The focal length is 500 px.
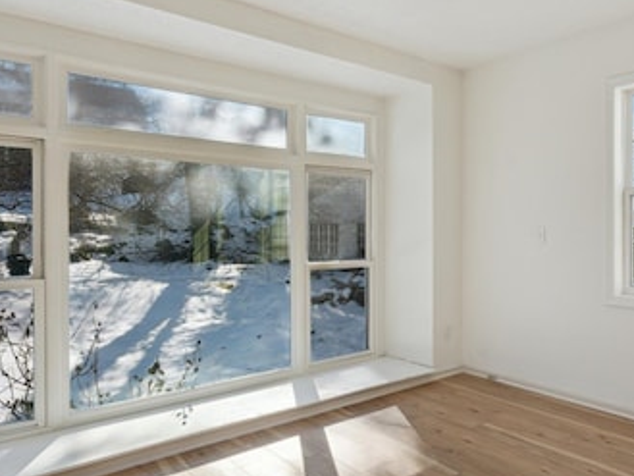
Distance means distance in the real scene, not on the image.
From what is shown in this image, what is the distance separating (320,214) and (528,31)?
7.13 ft

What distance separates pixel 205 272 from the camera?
12.4 feet

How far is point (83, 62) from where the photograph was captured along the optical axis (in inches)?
130

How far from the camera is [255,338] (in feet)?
13.1

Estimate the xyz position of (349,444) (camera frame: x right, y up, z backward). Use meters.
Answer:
(0.22, -1.26, -3.08)

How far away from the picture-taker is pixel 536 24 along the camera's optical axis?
133 inches

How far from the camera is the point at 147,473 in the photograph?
286cm

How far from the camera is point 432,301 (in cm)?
429

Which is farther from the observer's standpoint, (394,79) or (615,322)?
(394,79)

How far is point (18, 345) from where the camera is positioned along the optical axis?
10.4 feet

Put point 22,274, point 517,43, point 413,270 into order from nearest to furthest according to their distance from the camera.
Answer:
1. point 22,274
2. point 517,43
3. point 413,270

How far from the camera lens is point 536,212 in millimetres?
3851

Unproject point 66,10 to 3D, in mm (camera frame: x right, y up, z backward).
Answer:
(-1390, 1288, -3009)

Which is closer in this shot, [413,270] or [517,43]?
[517,43]

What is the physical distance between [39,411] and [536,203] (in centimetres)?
371

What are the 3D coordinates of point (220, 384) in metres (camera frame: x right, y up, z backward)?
(-0.68, -1.08, -3.81)

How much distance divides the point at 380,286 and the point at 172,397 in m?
2.05

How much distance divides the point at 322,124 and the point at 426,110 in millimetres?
915

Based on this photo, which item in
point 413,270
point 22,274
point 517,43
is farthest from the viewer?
point 413,270

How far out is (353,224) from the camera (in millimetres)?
4585

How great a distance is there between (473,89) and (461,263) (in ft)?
5.16

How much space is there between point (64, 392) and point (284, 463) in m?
1.43

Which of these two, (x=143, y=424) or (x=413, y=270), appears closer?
(x=143, y=424)
